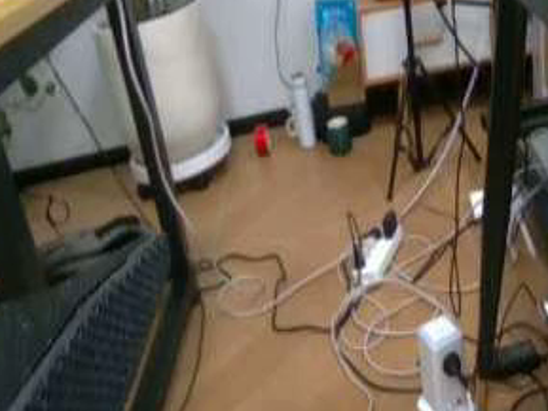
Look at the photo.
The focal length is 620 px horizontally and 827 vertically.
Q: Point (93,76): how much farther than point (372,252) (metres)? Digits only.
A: 0.98
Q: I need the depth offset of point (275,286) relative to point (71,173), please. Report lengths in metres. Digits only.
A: -1.09
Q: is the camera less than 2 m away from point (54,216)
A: No
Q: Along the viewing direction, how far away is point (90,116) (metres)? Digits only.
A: 2.72
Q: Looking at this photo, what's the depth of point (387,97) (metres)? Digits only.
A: 2.57
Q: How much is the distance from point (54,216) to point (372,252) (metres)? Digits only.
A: 1.38
